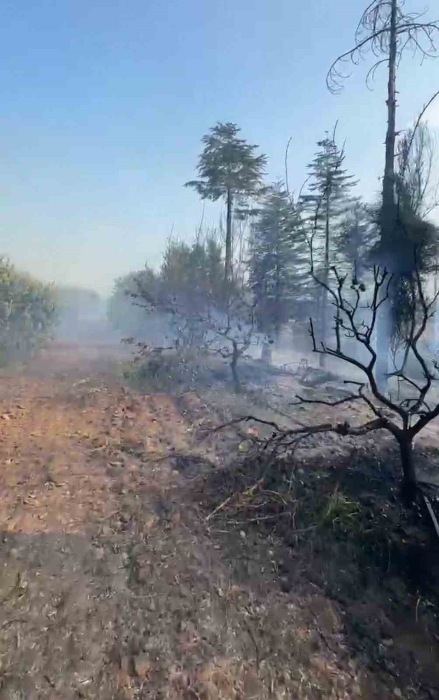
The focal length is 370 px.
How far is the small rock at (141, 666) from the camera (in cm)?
240.8
